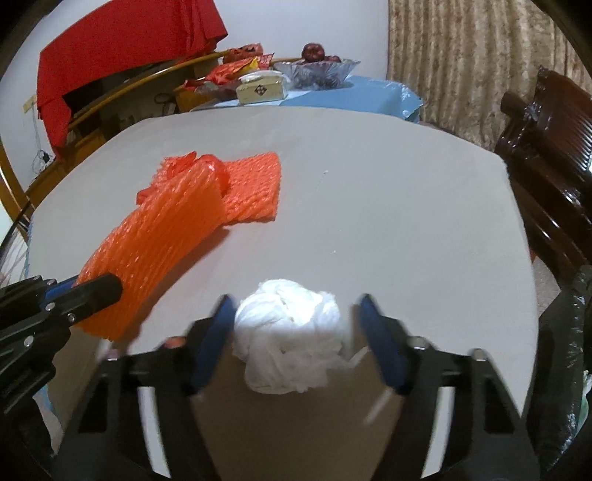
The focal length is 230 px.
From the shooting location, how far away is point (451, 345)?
0.105 meters

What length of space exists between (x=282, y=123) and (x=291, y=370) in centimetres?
37.2

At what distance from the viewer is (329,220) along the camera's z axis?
0.184 meters

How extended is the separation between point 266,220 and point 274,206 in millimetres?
14

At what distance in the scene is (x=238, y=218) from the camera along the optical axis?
0.611ft

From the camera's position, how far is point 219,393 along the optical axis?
102 mm

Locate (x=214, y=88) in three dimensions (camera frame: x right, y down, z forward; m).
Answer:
(-0.228, -0.426, 0.493)

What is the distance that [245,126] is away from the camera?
36.6 centimetres

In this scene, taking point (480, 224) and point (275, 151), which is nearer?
point (480, 224)

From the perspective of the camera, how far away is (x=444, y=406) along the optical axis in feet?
0.267

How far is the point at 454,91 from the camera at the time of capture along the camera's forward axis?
4.111 ft

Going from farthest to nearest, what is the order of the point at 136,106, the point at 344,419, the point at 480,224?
the point at 136,106, the point at 480,224, the point at 344,419

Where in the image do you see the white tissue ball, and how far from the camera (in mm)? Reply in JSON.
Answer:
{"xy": [292, 333], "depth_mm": 97}

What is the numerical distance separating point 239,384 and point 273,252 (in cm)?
9.6

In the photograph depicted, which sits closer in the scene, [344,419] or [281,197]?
[344,419]

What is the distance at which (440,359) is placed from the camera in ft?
0.203

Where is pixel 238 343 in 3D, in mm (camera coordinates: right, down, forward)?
(-28, 48, 98)

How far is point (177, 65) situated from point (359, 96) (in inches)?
37.81
